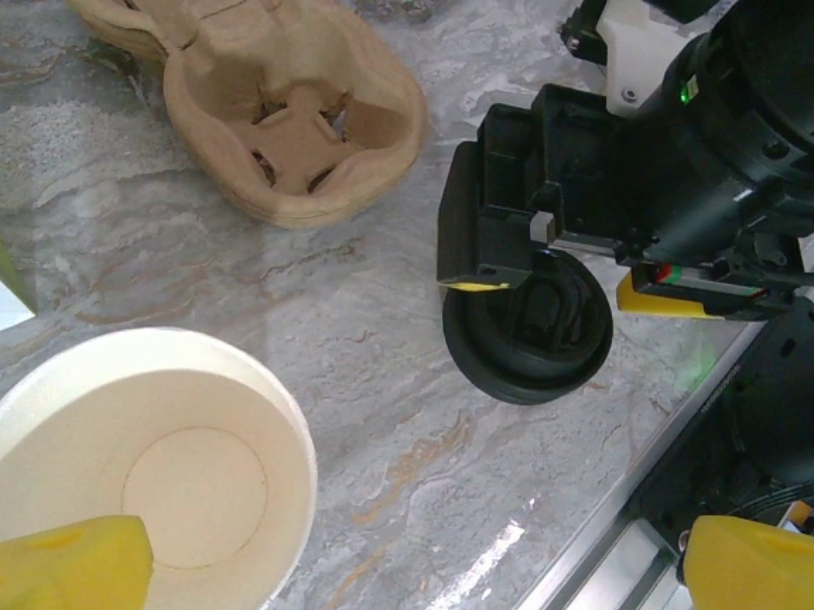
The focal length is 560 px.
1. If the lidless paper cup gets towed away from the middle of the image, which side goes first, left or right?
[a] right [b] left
b
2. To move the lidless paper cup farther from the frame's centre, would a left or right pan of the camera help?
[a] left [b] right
b
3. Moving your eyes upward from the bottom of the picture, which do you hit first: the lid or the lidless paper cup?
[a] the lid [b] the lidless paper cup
b
